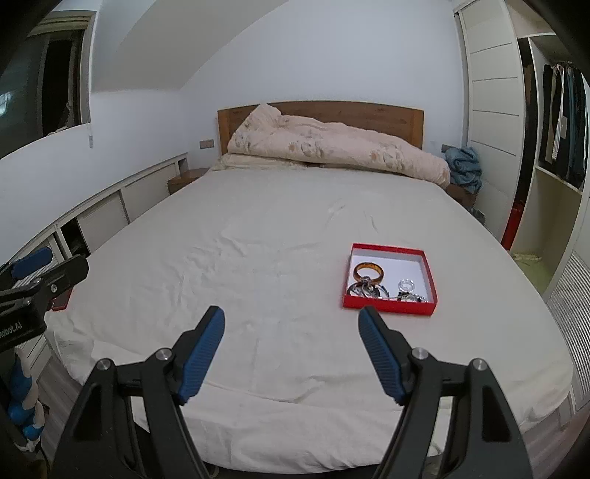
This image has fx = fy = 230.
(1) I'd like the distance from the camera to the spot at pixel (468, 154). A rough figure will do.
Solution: Somewhere near 1.30 m.
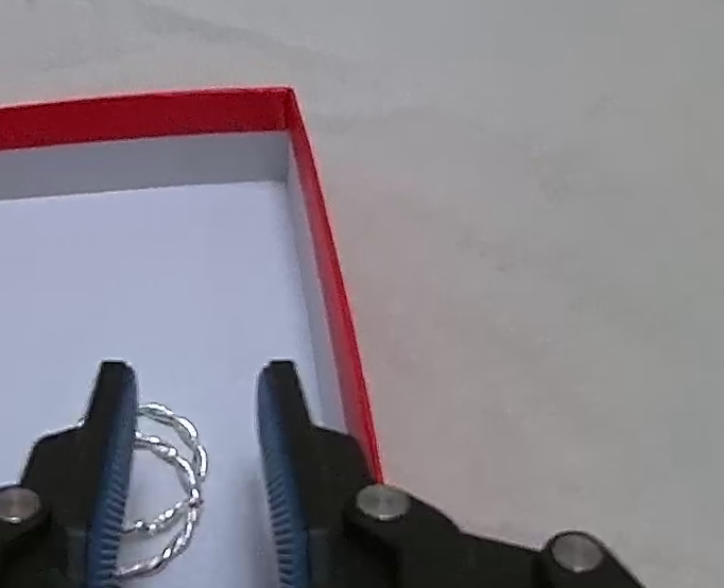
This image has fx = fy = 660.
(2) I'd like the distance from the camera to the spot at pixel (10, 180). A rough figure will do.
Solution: Somewhere near 0.19 m.
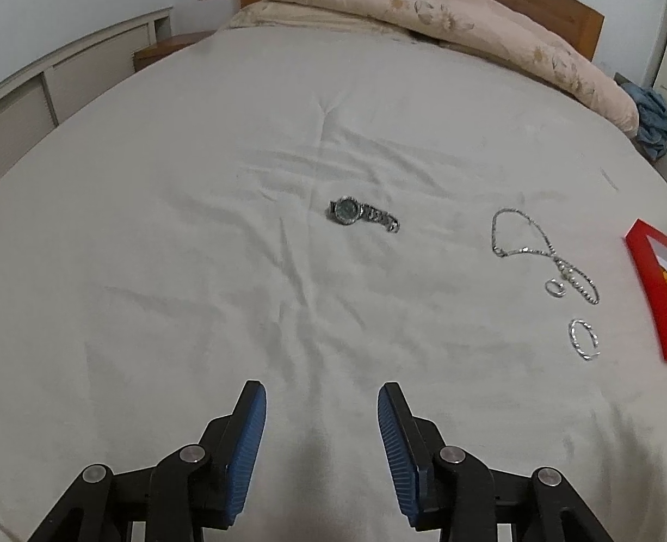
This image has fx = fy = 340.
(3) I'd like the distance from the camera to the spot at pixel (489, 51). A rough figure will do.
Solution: Somewhere near 0.96 m.
